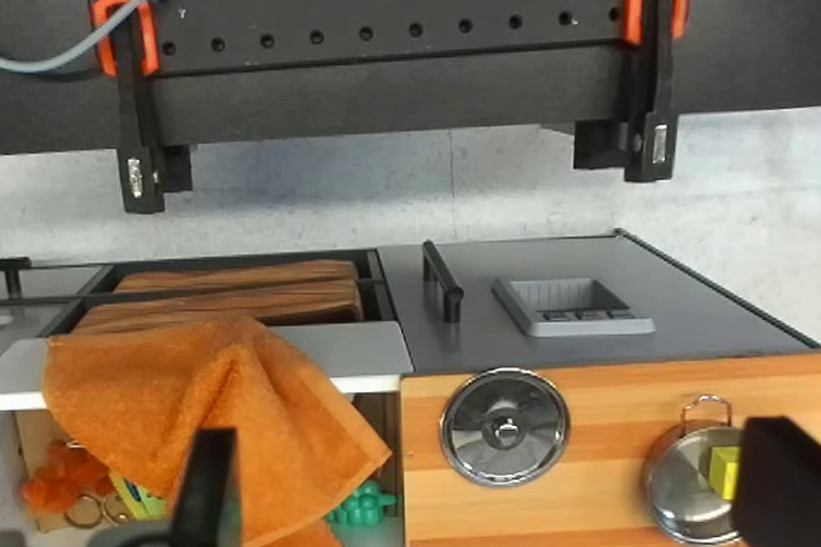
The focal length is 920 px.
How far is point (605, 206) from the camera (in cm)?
133.0
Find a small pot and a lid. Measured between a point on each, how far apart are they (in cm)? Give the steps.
Small pot: at (689, 507), depth ≈ 75.2 cm
Lid: at (505, 417), depth ≈ 72.6 cm
Gap in the image plane ≈ 17.2 cm
Depth gap = 75.2 - 72.6 = 2.6 cm
Distance = √(gap in the image plane² + depth gap²) = √(17.2² + 2.6²) = 17.4 cm
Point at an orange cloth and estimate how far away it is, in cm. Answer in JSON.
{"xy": [144, 386], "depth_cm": 70.3}
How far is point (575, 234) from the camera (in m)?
1.342
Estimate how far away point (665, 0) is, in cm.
58.5
